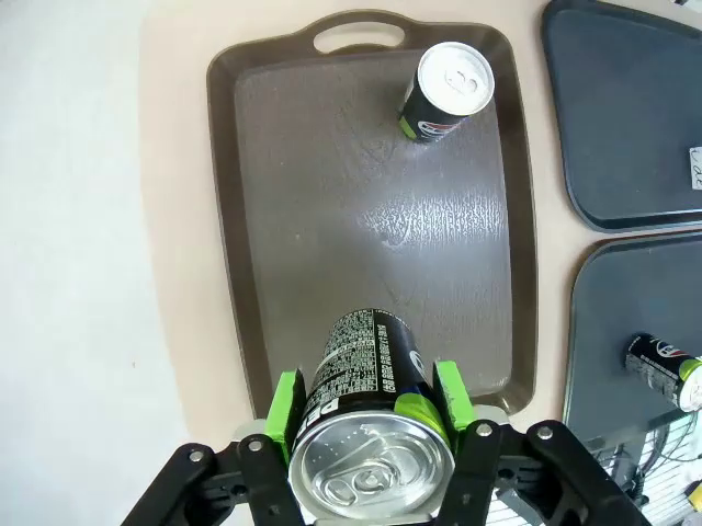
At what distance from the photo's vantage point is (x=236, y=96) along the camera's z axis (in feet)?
1.142

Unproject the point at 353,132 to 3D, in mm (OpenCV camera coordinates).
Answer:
(3, -126, 352)

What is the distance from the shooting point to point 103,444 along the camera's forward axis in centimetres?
42.9

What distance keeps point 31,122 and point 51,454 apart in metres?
0.485

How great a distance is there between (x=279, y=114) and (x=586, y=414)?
480 millimetres

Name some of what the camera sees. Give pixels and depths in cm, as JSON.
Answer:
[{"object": "close Pepsi can", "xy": [368, 384], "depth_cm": 12.0}, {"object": "brown tray", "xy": [373, 275], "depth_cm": 37.5}]

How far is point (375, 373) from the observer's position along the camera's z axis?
127 mm

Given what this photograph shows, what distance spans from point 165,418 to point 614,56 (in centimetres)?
66.9

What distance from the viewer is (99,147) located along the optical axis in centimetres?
35.8

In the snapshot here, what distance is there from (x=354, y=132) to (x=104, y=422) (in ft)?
1.525

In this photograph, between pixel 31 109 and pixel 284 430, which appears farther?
pixel 31 109

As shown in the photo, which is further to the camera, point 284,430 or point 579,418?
point 579,418

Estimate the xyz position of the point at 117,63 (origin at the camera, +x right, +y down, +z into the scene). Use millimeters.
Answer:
(-255, -226, 342)

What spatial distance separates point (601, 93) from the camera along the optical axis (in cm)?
34.0

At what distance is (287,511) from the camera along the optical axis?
0.080 metres

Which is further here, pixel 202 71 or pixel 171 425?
pixel 171 425

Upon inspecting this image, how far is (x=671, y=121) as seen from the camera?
341 millimetres

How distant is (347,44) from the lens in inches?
13.28
